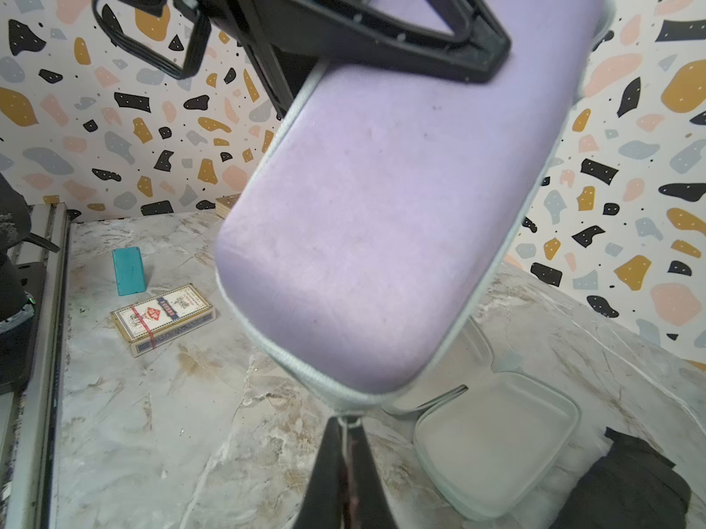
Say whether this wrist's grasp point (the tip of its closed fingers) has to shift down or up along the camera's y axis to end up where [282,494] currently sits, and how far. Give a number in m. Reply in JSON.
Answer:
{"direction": "down", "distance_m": 0.114}

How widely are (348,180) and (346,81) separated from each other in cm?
3.7

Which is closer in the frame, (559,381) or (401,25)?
(401,25)

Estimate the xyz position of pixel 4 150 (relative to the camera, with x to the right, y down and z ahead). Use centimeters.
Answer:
(-55.8, -17.1, 45.4)

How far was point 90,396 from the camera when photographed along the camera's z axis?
26.0cm

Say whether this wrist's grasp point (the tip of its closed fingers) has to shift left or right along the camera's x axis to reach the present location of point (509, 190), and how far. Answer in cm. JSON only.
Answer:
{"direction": "right", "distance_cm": 5.0}

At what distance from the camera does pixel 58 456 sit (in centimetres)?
22.1

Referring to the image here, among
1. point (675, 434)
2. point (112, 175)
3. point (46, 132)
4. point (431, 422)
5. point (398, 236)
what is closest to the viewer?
point (398, 236)

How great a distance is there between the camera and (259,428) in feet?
0.866

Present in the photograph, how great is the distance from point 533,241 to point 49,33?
895mm

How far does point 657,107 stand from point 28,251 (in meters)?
0.928

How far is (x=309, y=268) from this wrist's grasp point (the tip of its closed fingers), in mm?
51

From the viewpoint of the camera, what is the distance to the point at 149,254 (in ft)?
1.456

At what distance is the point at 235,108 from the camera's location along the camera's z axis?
0.628m

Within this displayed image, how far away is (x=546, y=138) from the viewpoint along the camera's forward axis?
0.099 metres

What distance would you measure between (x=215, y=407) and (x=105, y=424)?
8.6cm

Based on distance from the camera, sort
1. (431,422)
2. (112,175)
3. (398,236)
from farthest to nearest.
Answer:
(112,175) > (431,422) > (398,236)

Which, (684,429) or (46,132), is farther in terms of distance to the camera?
(46,132)

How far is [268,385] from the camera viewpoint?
0.300 metres

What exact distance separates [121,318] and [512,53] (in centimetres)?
38.9

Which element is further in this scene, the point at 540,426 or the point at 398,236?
the point at 540,426

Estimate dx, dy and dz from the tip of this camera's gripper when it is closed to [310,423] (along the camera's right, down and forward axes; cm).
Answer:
(-3.7, 8.8, 18.0)

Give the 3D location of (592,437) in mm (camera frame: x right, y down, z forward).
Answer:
(250, 169, 319)

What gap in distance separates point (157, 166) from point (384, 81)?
2.122 ft

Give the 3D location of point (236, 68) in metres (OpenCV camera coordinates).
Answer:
(-0.240, -0.374, 0.598)

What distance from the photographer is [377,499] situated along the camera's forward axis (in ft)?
0.210

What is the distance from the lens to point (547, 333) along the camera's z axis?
17.77 inches
